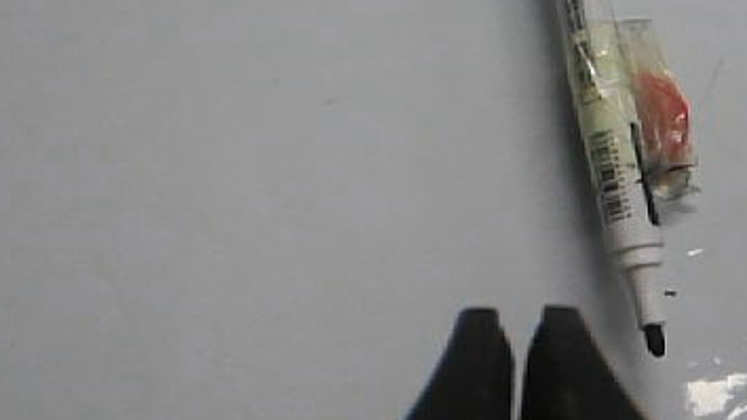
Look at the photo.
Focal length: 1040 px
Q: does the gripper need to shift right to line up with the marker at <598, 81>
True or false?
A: true
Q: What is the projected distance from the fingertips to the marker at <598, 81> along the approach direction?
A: 15.9 centimetres
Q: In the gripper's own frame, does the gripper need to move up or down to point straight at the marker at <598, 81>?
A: down
